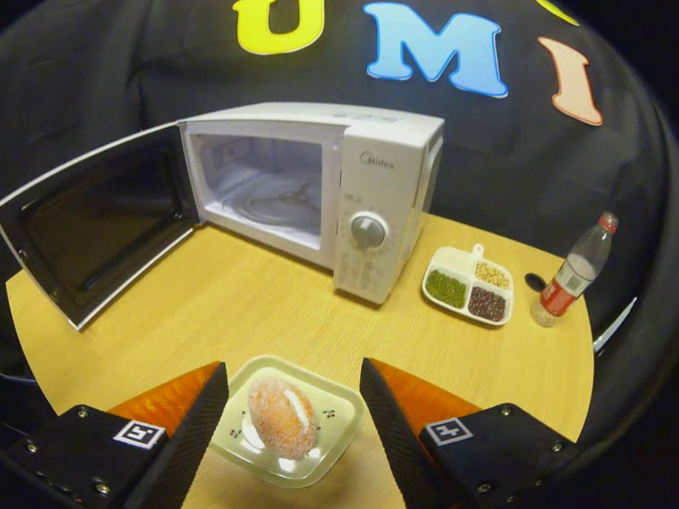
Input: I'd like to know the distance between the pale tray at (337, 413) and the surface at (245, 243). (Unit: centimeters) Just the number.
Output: 34.7
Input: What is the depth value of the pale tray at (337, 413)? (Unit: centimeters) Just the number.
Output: 23.3
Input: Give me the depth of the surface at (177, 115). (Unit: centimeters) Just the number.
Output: 70.0
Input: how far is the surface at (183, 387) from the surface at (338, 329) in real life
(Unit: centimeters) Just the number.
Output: 24.4
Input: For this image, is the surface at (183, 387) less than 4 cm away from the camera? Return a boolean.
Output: False
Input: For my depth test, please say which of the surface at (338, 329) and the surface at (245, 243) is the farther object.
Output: surface at (245, 243)
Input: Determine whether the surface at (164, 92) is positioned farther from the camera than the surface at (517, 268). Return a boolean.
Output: True
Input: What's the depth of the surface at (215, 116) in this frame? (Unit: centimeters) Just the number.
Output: 32.4
